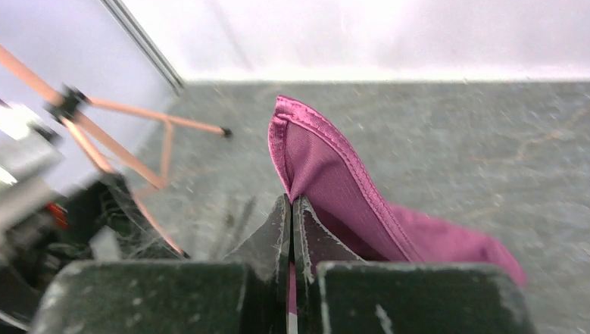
Which one is farther, camera-wise: pixel 199,206 or pixel 589,250?
1) pixel 589,250
2) pixel 199,206
-> 2
Measure how far pixel 589,250 and pixel 479,151 are from each other.
1) 13.5 cm
2) 19.3 cm
-> 2
Camera-to-pixel 431,285 range?
1) 2.1 cm
2) 3.3 cm
-> 2
How far is pixel 479,151 from where the picture was taken?
1) 53.3 cm
2) 115.6 cm
3) 250.4 cm
-> 1
the camera and pixel 92,47 less than 200 cm apart?
1) Yes
2) No
-> 1
In three-dimensional space, how far apart are pixel 243,194 and pixel 92,47?
1) 32.1 cm
2) 90.7 cm
3) 152.4 cm
4) 54.0 cm
-> 4
Between pixel 431,285 and pixel 490,222, what's the distance?
1) 27.4 cm
2) 51.3 cm
-> 2
i need the depth for pixel 243,194
1) 65.0 cm
2) 93.5 cm
-> 1
